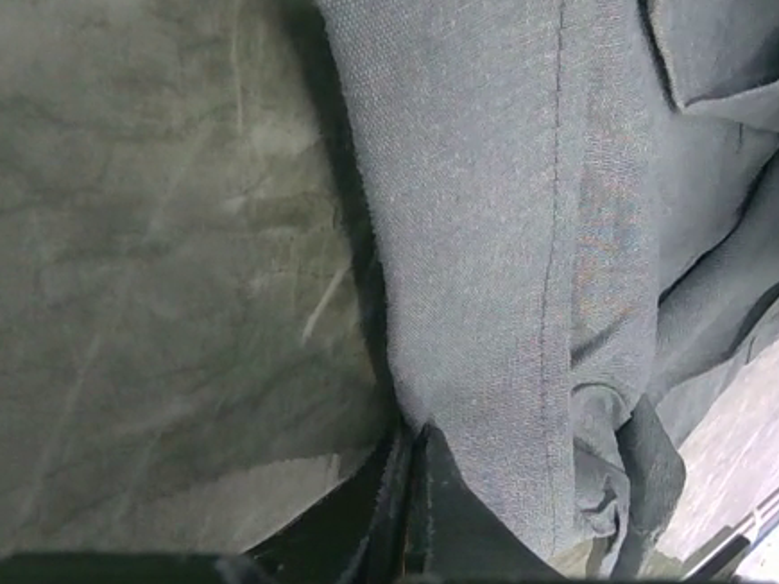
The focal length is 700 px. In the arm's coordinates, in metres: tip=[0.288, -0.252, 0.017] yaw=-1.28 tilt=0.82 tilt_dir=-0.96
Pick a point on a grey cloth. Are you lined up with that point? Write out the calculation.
Grey cloth: pixel (629, 144)
Spot straight below the gripper: (397, 424)
Offset right in the picture ≈ 0.049 m
Offset up in the picture ≈ 0.054 m
Picture right, in the arm's axes = (cos(yaw), sin(yaw)) = (cos(-1.28), sin(-1.28)) = (0.287, -0.958)
Picture up, in the arm's axes = (-sin(yaw), cos(yaw)) = (0.958, 0.287)
Move = offset right × picture right + offset up × picture up = 0.049 × (0.287, -0.958) + 0.054 × (0.958, 0.287) = (0.066, -0.031) m
Target = tip + move = (0.288, -0.252) + (0.066, -0.031) = (0.354, -0.283) m
Distance to move = √(0.066² + (-0.031)²) = 0.073 m
Lined up (within 0.02 m)? 0.073 ≥ 0.02, so no
